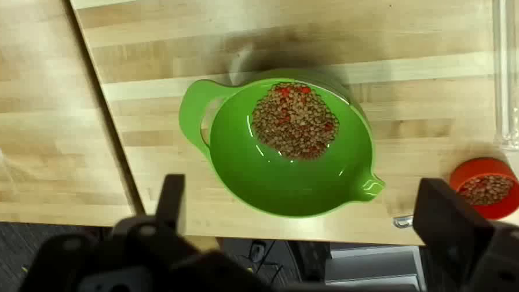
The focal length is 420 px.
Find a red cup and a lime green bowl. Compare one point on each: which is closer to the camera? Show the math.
Red cup: pixel (485, 166), depth: about 50.2 cm
Lime green bowl: pixel (289, 188), depth: about 55.4 cm
Comparison: 50.2 < 55.4
Answer: red cup
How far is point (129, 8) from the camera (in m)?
0.53
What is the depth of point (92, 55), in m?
0.58
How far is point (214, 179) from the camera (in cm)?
63.7
